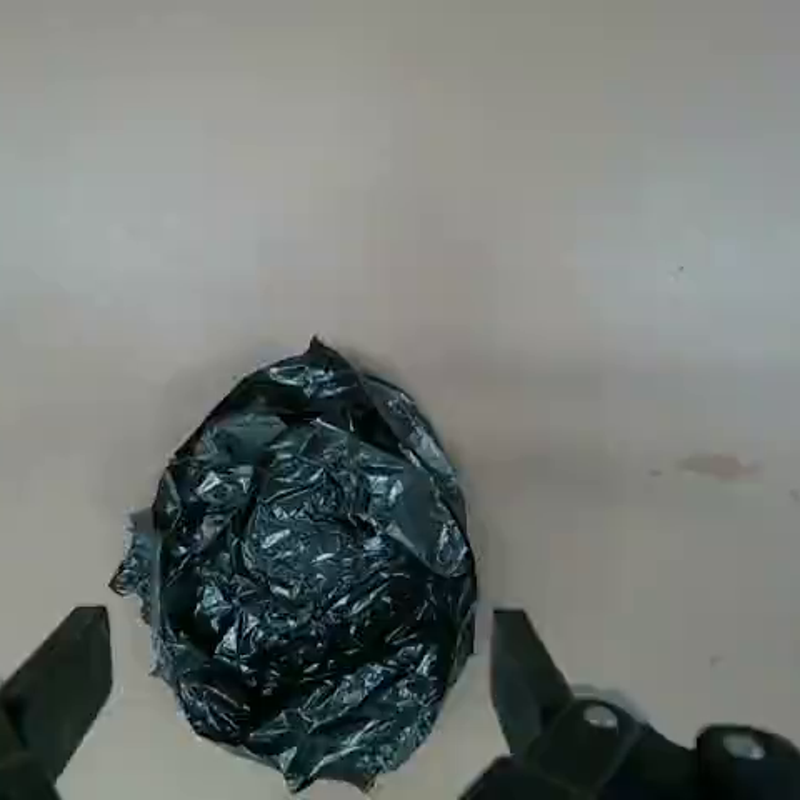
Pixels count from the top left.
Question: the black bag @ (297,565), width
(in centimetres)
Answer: 30.7

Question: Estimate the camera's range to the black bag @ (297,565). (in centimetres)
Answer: 62.1

